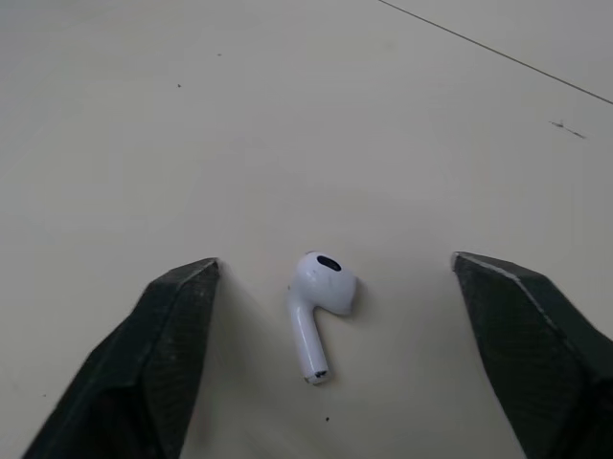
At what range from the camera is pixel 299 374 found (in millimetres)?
91

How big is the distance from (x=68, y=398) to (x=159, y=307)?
19 mm

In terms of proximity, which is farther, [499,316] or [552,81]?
[552,81]

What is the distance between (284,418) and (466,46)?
16.6 cm

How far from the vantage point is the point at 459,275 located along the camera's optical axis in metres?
0.096

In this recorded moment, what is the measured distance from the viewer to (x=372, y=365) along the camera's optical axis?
92mm

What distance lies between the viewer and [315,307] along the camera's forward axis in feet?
0.318

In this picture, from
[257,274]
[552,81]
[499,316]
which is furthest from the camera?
[552,81]

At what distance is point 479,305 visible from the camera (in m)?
0.085

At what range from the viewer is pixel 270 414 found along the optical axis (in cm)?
8.7

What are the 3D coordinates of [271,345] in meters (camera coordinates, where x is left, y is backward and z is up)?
(0.009, -0.094, -0.029)

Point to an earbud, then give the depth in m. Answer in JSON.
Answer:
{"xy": [323, 285], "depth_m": 0.094}

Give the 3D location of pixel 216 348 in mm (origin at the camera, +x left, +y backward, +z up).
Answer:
(23, -94, -29)

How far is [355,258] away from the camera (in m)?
0.103

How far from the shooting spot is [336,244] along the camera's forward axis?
10.5 centimetres

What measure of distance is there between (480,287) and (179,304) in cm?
6.6

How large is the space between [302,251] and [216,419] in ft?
0.154

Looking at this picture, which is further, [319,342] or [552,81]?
[552,81]
